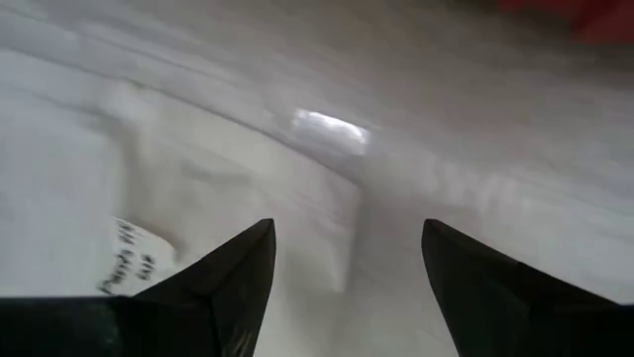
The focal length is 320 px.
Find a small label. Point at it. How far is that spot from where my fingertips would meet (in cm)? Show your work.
Where the fingertips would meet: pixel (350, 234), depth ≈ 10.9 cm
Small label: pixel (130, 260), depth ≈ 16.9 cm
Ahead = object depth - fingertip depth = 16.9 - 10.9 = 6.0 cm
Right of the fingertips ≈ -11.1 cm
Down from the fingertips ≈ 2.4 cm
Straight-line distance = sqrt(ahead^2 + right^2 + down^2) = sqrt(6.0^2 + (-11.1)^2 + 2.4^2) = 12.8 cm
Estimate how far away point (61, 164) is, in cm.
17.4
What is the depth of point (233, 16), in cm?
16.5
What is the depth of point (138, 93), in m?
0.169
